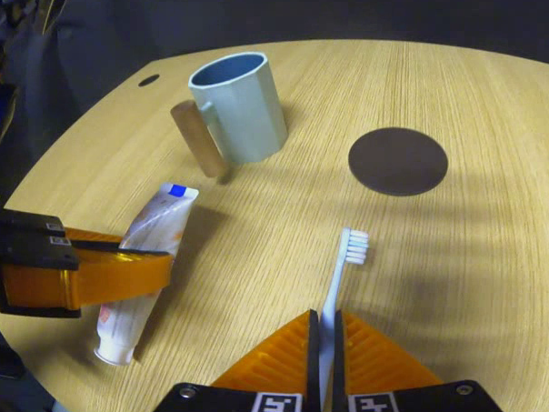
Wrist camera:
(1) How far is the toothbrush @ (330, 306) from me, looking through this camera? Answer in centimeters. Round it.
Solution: 15 centimeters
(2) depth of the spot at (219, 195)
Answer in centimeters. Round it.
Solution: 27 centimeters
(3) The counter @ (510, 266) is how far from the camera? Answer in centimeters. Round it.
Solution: 15 centimeters
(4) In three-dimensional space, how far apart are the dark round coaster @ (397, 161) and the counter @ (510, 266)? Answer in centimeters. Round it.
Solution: 14 centimeters
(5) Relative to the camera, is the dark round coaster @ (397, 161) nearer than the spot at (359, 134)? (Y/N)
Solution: Y
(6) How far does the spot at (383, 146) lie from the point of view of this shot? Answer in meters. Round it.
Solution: 0.25 meters
